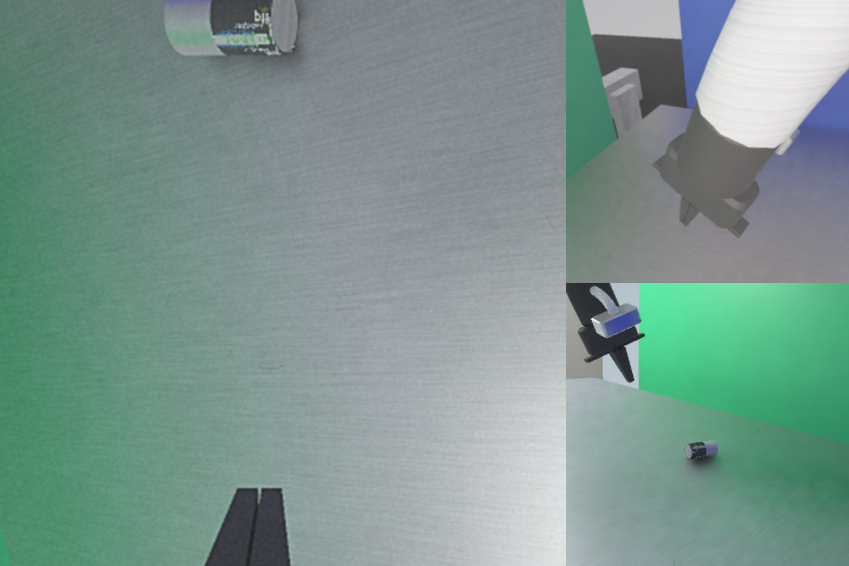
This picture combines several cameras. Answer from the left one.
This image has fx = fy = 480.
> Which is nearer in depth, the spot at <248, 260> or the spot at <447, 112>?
The spot at <447, 112>
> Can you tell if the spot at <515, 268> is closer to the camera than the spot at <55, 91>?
Yes
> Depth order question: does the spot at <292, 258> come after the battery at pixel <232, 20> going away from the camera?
Yes
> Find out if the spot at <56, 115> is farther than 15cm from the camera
Yes
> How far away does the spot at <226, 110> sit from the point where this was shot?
~22.3cm
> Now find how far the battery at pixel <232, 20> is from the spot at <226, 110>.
~4.5cm
